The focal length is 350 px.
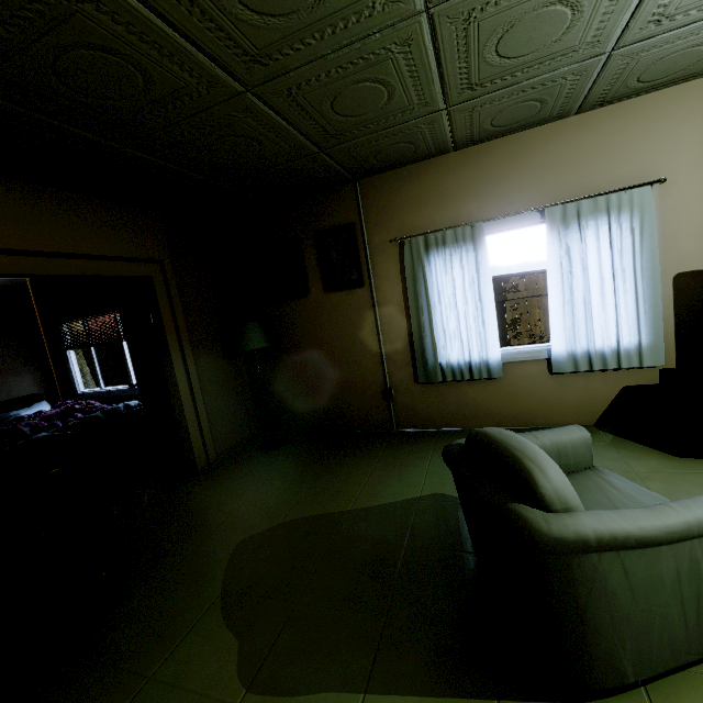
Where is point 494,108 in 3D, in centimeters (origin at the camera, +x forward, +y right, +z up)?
(266, 108, 184)

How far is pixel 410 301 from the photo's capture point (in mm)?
3736

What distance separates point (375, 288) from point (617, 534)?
10.3 ft

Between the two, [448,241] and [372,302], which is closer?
[448,241]

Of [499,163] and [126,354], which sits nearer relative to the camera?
[499,163]

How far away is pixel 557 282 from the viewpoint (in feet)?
10.6

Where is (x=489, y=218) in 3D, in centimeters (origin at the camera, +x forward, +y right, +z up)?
(332, 130, 126)

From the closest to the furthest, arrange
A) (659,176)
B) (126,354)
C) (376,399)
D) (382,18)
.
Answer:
(382,18) → (659,176) → (376,399) → (126,354)

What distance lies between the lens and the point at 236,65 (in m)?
1.77

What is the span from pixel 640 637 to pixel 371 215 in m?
3.61

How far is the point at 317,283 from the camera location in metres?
4.11

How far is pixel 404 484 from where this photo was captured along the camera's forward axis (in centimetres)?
290

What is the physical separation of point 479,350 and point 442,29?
257 centimetres

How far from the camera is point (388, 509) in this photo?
2611mm

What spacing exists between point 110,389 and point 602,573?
21.5ft

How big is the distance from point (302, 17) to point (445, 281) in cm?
246

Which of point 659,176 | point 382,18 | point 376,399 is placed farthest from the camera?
point 376,399

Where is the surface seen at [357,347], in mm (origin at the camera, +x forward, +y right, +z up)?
(4090, 70, 45)

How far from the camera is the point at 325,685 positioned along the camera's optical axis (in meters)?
1.46

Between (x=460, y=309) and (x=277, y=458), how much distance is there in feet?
8.30

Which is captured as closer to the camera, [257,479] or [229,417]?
[257,479]

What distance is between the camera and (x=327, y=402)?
14.3ft

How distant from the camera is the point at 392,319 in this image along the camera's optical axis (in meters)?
3.89
